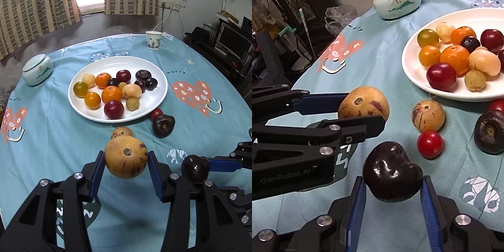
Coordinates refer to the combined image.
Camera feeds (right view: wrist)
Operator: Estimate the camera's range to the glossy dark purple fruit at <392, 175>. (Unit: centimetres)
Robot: 10.8cm
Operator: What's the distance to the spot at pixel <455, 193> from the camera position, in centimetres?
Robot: 19.3cm
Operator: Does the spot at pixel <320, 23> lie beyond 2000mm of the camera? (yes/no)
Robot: no
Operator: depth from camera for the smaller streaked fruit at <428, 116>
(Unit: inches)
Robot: 9.1in
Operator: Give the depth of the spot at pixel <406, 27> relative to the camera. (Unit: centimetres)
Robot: 43.3cm
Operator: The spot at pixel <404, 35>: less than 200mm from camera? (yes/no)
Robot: no
